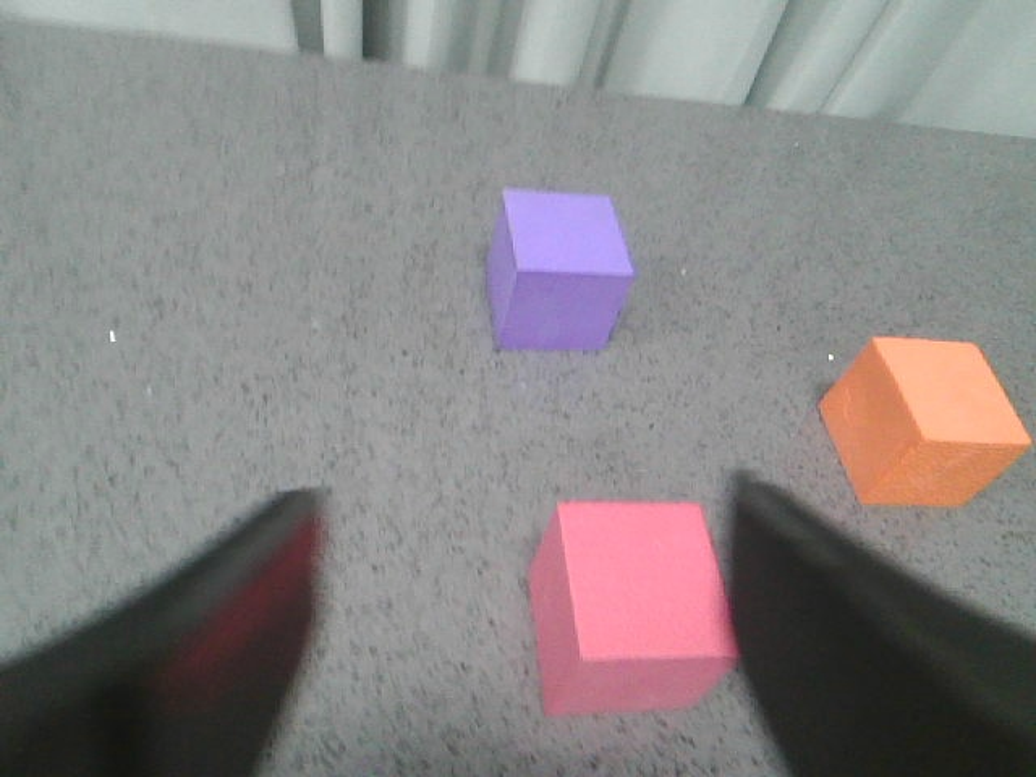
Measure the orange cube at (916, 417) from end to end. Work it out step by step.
Actual size: about 9.7 cm
Edges: (873, 339), (963, 502)
Apparent size = sqrt((963 - 873)^2 + (502 - 339)^2) = 186 px
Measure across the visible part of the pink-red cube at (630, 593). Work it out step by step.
Actual size: about 8.0 cm
Edges: (622, 503), (642, 710)
Apparent size = sqrt((642 - 622)^2 + (710 - 503)^2) = 208 px
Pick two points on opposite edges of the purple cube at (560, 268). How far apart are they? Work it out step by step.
Actual size: about 8.3 cm
Edges: (560, 193), (560, 348)
Apparent size = 348 - 193 = 155 px
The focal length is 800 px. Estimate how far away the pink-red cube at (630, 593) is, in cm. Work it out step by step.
Distance = focal length * actual size / apparent size = 800 * 8.0 / 208 = 30.8 cm
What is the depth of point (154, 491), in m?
0.341
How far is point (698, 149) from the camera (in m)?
0.591
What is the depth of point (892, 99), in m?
0.667
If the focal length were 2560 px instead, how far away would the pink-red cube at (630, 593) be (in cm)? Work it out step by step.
Distance = focal length * actual size / apparent size = 2560 * 8.0 / 208 = 98.5 cm
